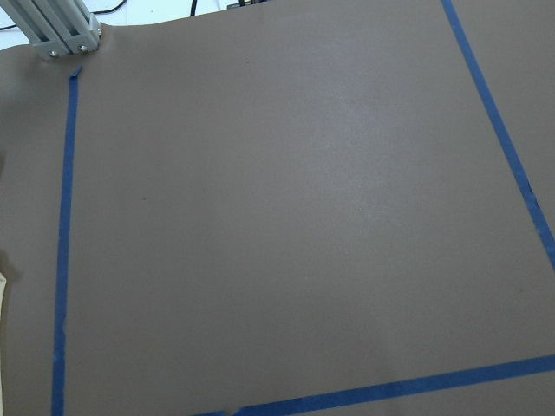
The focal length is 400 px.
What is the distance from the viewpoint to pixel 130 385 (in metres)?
0.303

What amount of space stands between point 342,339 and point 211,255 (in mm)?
125

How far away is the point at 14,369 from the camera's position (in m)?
0.315

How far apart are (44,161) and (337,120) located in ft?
0.938

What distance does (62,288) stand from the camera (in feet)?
1.109

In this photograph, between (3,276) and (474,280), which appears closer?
(474,280)

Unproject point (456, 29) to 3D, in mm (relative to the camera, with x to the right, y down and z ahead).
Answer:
(180, -179, 404)

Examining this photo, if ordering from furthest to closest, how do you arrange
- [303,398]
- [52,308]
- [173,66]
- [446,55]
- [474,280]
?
1. [173,66]
2. [446,55]
3. [52,308]
4. [474,280]
5. [303,398]

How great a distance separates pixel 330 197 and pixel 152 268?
0.535ft

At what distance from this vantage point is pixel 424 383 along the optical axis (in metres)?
0.284

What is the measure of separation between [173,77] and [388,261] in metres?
0.281

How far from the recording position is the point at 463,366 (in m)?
0.286

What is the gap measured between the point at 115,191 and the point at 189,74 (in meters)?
0.143

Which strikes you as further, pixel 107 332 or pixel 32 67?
pixel 32 67

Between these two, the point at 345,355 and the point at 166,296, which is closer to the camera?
the point at 345,355

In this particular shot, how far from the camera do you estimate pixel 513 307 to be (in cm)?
29.8

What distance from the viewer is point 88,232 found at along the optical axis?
35.6cm

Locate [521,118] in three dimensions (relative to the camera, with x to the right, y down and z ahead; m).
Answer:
(0.218, -0.079, 0.358)

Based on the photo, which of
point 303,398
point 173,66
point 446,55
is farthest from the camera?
point 173,66

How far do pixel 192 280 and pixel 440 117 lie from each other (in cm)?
26.4

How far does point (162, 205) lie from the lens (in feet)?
1.177

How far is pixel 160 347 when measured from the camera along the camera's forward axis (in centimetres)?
31.1

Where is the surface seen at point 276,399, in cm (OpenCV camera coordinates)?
(-0.2, 14.0, 28.9)
